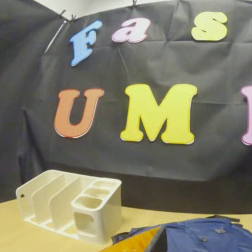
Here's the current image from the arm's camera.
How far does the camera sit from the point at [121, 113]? approx. 100.7 cm
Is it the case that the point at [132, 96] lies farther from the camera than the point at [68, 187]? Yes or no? yes
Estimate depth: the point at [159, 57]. approx. 102.2 cm
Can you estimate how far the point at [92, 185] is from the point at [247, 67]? approx. 87.5 cm
